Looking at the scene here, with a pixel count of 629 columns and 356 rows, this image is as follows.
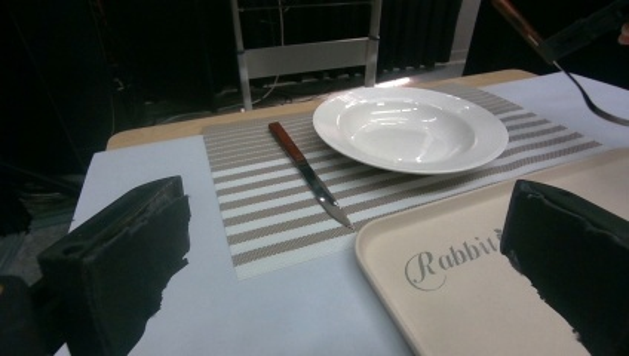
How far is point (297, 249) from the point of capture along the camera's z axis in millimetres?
259

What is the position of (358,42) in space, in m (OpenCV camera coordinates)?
(0.239, -0.748, 1.763)

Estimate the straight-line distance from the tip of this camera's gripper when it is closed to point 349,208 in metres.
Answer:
0.188

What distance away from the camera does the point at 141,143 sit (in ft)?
1.428

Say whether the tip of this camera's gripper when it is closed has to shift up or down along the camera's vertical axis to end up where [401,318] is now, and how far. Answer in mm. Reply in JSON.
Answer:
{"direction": "down", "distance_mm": 79}

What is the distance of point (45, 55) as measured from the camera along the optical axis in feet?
3.599

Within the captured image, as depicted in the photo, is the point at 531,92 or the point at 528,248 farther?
the point at 531,92

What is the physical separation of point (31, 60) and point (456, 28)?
2750 mm

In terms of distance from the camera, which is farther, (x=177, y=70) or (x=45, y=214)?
(x=177, y=70)

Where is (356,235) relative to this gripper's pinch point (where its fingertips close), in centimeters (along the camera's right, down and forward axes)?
(2.3, 3.7, 13.9)

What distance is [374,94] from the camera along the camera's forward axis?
44.2 cm

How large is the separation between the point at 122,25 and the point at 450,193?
74.38 inches

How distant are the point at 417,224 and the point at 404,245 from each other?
2.9cm

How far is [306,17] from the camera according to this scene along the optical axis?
2.006 meters

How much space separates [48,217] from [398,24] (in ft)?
7.780

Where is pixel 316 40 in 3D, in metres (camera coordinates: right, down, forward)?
(0.013, -0.916, 2.136)

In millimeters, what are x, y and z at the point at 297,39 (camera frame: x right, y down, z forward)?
(-111, -894, 2063)

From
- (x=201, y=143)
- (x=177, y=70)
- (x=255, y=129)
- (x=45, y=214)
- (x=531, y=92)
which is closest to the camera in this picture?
(x=201, y=143)

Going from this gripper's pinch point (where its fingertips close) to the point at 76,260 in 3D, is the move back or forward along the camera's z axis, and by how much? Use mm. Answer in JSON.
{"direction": "back", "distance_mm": 59}

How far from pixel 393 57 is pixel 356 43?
86.4 cm

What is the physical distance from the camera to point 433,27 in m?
2.474

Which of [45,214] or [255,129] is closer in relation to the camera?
[255,129]

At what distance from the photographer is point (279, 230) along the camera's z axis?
277 mm

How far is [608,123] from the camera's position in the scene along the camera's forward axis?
43.4 cm

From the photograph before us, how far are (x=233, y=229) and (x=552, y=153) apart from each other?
37.0 cm

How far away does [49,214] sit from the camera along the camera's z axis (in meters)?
1.262

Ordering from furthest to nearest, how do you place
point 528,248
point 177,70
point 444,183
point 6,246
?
point 177,70 → point 6,246 → point 444,183 → point 528,248
